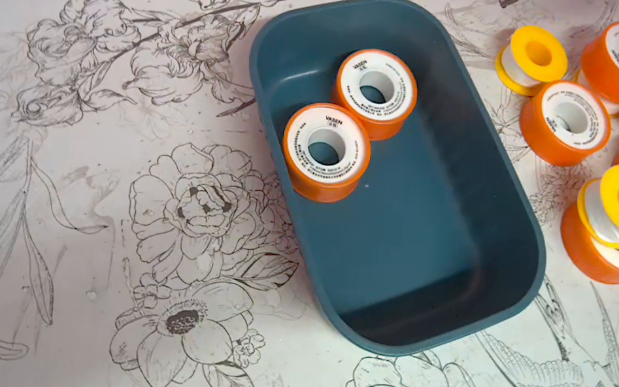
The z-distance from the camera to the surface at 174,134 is 0.36 m.
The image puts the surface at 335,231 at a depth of 0.35 m.
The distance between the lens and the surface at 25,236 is 0.31 m.
